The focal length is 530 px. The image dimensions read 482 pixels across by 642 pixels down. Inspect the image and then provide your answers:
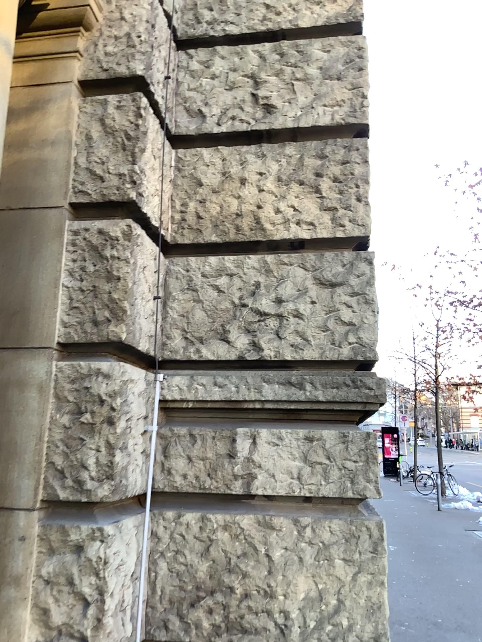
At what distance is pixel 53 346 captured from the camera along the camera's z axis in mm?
1792

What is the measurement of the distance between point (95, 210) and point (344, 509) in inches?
56.2

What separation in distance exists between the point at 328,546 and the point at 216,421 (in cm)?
61

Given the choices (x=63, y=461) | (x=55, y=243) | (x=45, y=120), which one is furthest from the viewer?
(x=45, y=120)

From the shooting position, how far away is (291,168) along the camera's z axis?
227 cm

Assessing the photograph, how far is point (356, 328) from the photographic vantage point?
6.76ft

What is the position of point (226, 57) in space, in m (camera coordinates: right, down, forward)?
(-0.07, -1.19, 2.47)

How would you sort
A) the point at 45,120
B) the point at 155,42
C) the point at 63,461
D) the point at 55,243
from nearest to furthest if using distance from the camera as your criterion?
the point at 63,461
the point at 55,243
the point at 45,120
the point at 155,42

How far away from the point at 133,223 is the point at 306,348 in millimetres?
811

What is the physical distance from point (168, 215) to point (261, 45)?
94cm

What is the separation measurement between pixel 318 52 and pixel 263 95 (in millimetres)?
320

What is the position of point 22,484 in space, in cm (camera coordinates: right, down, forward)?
(-69, 54, 169)

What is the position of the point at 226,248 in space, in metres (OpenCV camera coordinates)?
(-0.06, -0.28, 2.28)

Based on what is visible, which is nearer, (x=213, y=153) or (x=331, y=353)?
(x=331, y=353)

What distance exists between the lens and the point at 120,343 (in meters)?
1.92

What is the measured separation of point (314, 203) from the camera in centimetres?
221

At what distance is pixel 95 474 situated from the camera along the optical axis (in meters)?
1.70

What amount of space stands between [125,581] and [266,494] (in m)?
0.58

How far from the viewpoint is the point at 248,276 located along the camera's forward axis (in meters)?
2.19

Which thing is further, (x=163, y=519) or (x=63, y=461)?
(x=163, y=519)

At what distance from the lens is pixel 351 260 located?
216 centimetres

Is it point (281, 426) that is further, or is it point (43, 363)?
point (281, 426)

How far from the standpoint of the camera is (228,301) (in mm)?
2189
